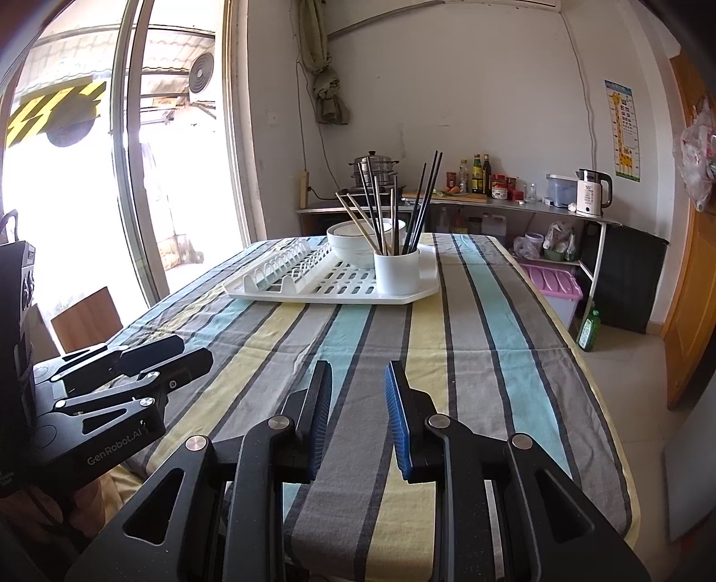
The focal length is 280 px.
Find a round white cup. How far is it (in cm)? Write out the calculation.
Pixel: (396, 273)
Opposite edges: (376, 276), (418, 272)
Size in the image = sqrt((418 - 376)^2 + (276 - 272)^2) = 42 px
Real size: about 6.1 cm
Distance = focal length * real size / size in the image = 280 * 6.1 / 42 = 40.7 cm
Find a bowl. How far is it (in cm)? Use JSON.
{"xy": [347, 241], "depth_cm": 46.5}
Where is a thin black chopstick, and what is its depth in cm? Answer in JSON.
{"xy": [406, 243], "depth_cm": 41.2}
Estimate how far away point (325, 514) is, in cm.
14.1
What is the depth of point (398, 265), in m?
0.373
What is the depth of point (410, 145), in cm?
154.3
